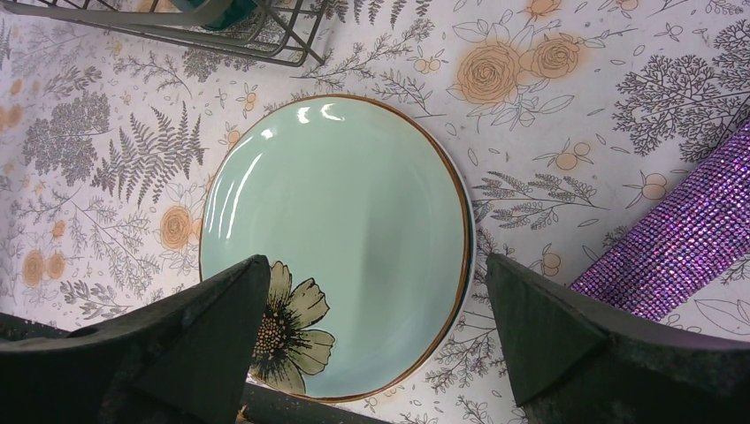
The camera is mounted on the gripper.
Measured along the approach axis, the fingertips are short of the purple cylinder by 2.0 centimetres.
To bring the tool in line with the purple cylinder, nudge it right.
